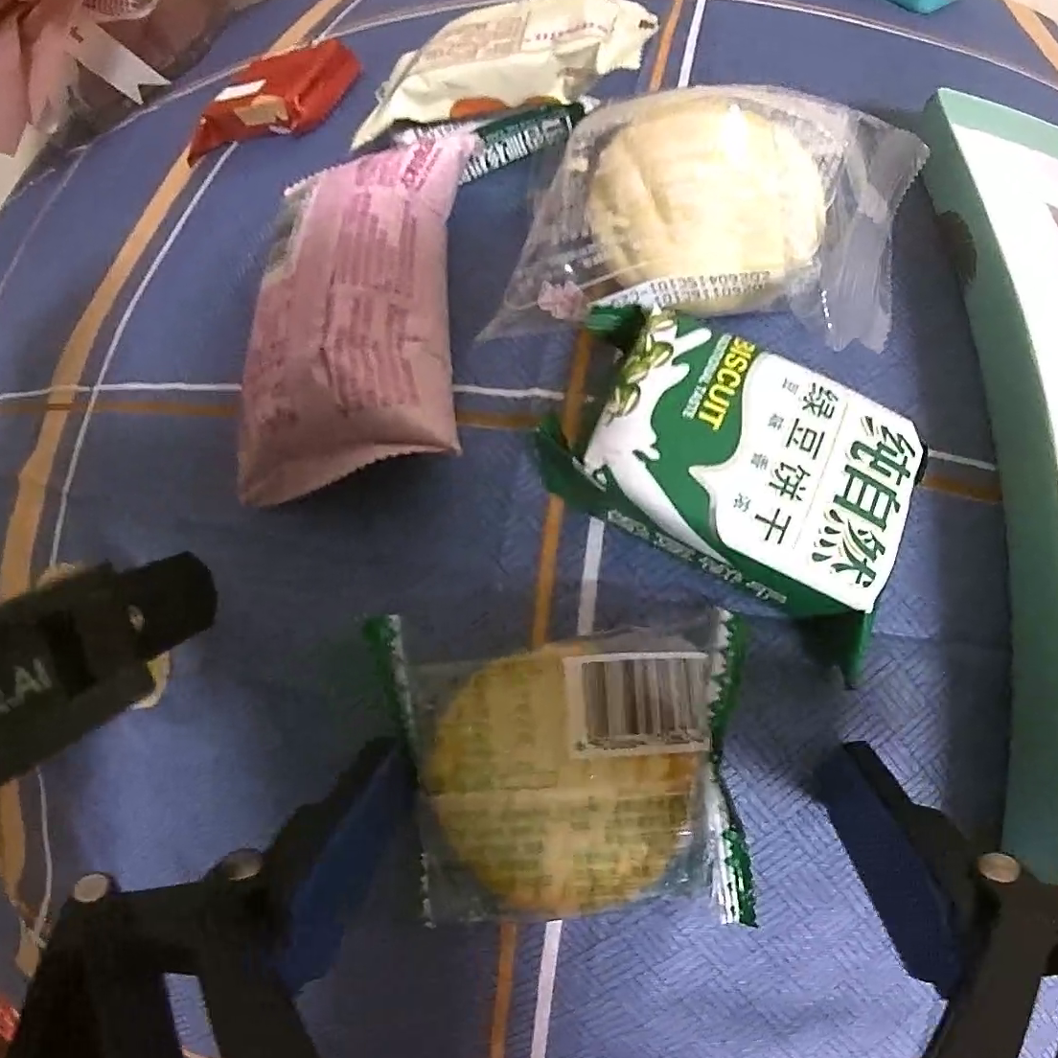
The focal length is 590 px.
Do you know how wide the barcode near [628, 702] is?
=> Something like 25 mm.
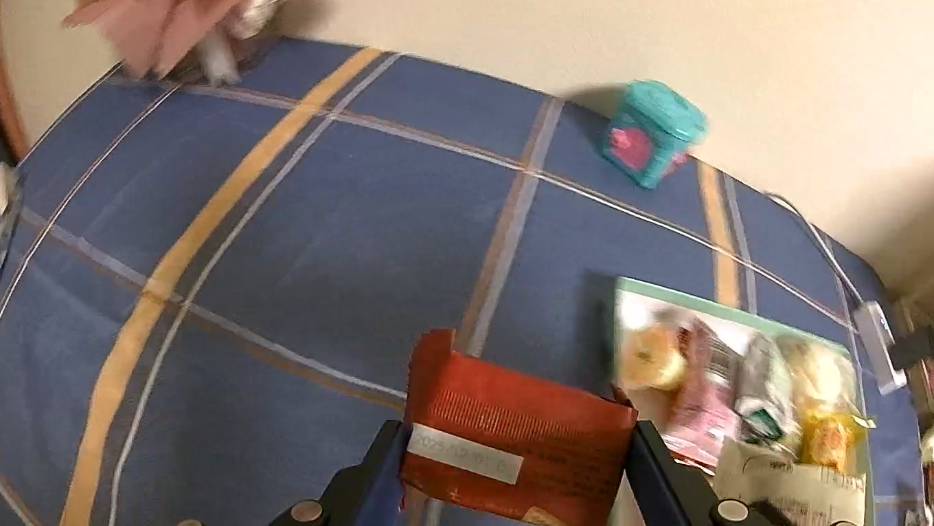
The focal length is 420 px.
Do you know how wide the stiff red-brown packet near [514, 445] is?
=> Something like 38 mm.
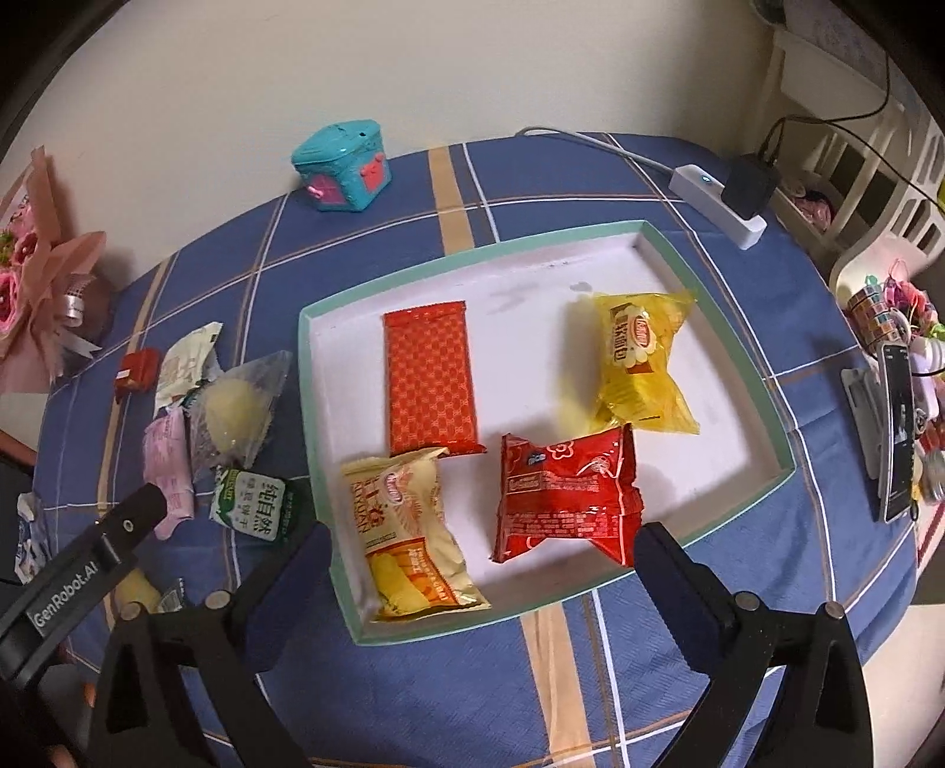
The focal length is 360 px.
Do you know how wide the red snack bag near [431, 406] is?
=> Something like 55 mm.
